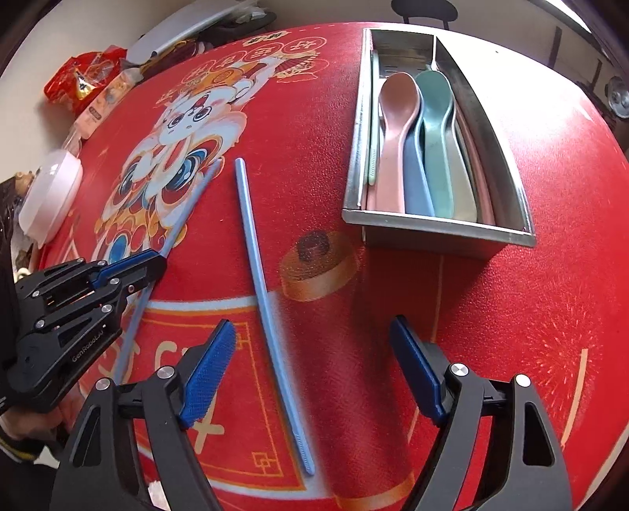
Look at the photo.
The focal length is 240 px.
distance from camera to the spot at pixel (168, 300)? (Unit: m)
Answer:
About 0.158 m from the camera.
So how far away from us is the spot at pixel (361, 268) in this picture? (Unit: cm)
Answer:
Approximately 13.5 cm.
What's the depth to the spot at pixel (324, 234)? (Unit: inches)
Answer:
Its depth is about 5.8 in.
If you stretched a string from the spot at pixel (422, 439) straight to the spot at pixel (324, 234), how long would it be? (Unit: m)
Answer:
Approximately 0.135 m.
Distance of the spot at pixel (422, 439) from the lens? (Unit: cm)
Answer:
The depth is 9.4 cm.
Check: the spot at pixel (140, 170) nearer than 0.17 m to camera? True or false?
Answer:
False.
